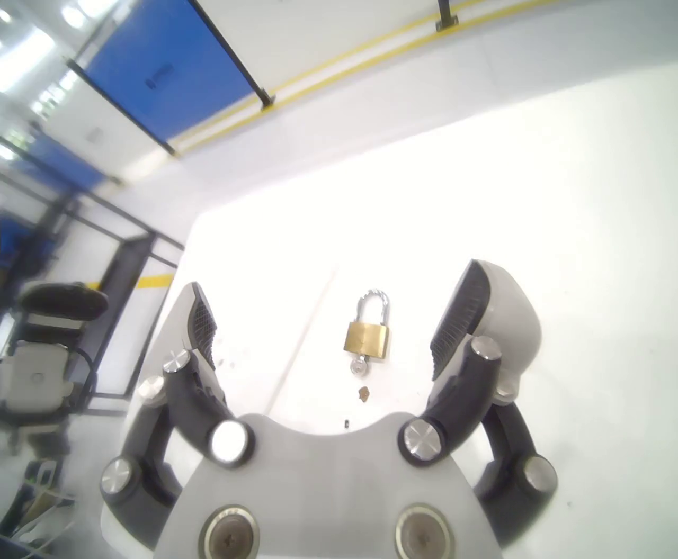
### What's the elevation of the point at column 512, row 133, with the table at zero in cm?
about 0.0 cm

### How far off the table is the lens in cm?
about 26.8 cm

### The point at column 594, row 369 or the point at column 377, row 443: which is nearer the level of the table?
the point at column 594, row 369

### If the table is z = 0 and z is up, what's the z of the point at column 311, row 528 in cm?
about 21.4 cm

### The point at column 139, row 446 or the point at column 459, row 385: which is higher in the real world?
the point at column 139, row 446

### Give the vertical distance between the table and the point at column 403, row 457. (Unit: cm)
about 20.0 cm

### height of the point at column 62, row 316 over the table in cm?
about 19.7 cm

